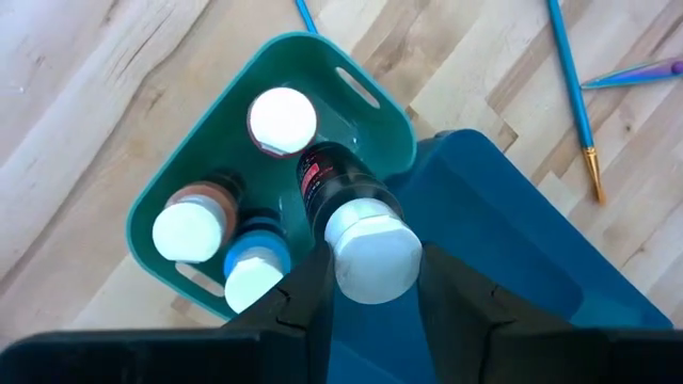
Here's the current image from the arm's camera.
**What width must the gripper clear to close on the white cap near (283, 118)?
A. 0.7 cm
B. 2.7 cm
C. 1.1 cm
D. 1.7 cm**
B

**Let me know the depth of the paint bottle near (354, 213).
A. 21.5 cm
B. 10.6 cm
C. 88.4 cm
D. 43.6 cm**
B

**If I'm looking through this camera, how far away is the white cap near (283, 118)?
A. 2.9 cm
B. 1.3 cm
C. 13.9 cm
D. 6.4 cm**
C

